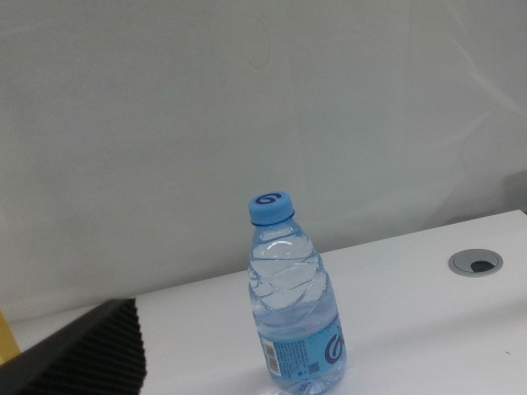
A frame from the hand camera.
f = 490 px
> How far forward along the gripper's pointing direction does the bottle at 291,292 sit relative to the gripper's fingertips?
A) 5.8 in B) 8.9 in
B)
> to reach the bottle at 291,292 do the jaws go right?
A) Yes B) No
B)
